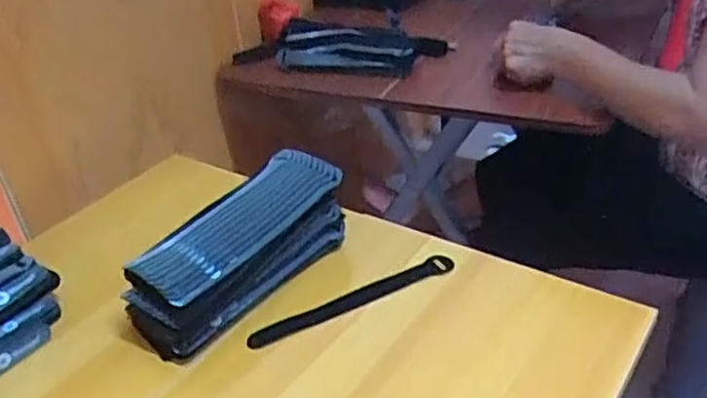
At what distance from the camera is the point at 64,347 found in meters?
0.60

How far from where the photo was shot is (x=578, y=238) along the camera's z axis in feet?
3.16

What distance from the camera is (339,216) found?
25.42 inches

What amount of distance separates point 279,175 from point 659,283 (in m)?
0.61

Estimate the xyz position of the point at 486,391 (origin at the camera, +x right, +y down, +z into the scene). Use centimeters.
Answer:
(10.1, 14.6, 51.3)

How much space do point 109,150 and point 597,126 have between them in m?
0.62

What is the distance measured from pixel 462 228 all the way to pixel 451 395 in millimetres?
634

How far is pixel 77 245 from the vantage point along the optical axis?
0.71 meters

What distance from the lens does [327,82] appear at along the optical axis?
0.93 metres

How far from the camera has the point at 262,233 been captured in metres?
0.58

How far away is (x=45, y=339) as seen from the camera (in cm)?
58.5

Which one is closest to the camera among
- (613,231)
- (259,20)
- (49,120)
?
(49,120)

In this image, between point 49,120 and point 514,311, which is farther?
point 49,120

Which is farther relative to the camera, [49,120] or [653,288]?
[653,288]

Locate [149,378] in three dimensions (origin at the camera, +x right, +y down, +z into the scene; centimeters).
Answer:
(-16.5, 14.4, 54.4)

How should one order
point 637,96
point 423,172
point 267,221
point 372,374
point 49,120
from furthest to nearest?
point 423,172 → point 49,120 → point 637,96 → point 267,221 → point 372,374

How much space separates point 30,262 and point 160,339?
0.501ft

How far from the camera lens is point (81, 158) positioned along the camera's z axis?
0.88 m

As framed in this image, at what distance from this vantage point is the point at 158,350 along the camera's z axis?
1.851 ft

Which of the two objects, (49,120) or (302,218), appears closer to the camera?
(302,218)

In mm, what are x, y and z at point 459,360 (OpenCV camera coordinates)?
(83, 127, 531)

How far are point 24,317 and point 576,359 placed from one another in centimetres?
47.1

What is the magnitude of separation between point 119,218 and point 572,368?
0.49 metres
